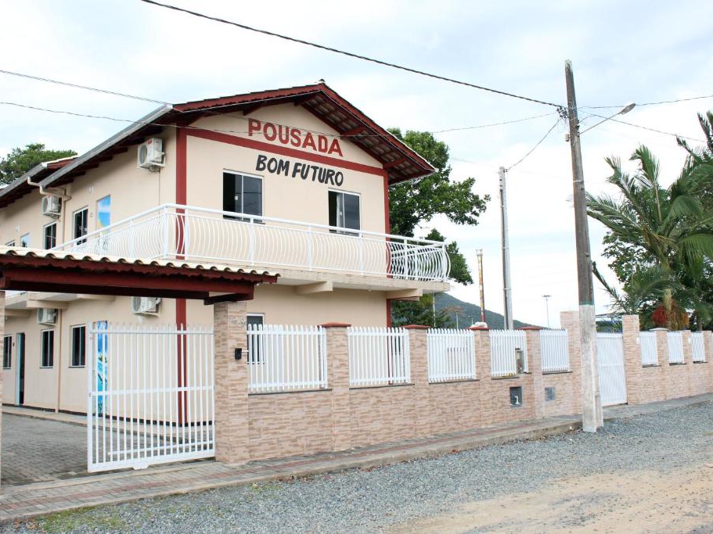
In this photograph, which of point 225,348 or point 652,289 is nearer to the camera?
point 225,348

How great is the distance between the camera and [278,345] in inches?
445

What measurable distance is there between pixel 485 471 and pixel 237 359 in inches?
161

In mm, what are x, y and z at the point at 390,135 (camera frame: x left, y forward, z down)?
(-922, 19301, -3607)

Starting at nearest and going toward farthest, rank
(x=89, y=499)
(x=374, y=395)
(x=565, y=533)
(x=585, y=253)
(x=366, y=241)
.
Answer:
1. (x=565, y=533)
2. (x=89, y=499)
3. (x=374, y=395)
4. (x=585, y=253)
5. (x=366, y=241)

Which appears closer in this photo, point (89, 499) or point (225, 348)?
point (89, 499)

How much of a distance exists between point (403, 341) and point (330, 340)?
192 cm

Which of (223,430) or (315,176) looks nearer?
(223,430)

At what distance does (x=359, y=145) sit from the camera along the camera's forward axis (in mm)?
19813

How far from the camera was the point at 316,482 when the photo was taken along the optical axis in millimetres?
9701

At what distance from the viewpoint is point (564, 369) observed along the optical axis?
57.6ft

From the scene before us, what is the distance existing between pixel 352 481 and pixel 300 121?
11.2 m

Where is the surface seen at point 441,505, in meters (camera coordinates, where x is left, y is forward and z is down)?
(-1.00, 8.29, 2.81)

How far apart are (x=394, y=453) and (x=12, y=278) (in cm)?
634

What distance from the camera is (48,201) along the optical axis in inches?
795

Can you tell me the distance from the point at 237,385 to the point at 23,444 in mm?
5097

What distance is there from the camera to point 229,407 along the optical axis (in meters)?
10.5

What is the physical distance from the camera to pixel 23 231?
885 inches

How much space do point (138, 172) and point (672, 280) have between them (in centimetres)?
1638

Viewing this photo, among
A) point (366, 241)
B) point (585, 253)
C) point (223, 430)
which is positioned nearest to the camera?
point (223, 430)

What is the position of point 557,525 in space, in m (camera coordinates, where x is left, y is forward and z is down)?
(-2.01, 7.05, 2.58)

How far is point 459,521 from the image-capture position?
7.42 m

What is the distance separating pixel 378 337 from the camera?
42.8ft
